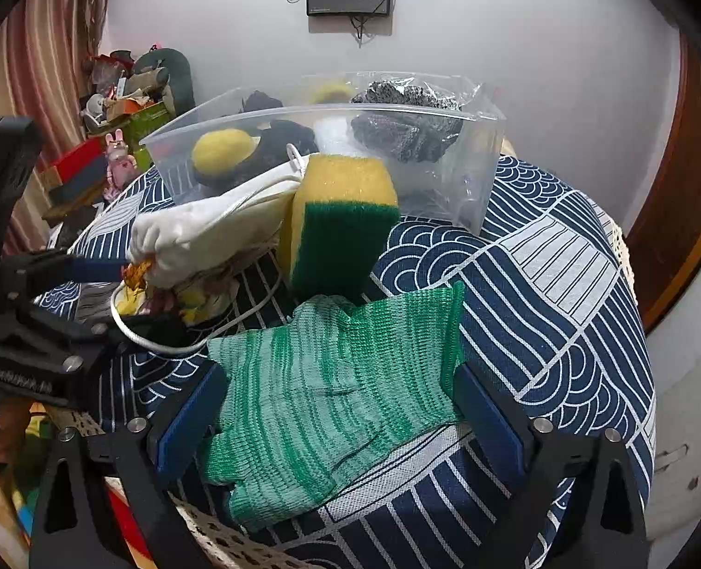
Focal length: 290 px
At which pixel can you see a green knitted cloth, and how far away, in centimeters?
(337, 397), 9.9 cm
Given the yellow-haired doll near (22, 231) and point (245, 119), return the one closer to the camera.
yellow-haired doll not visible
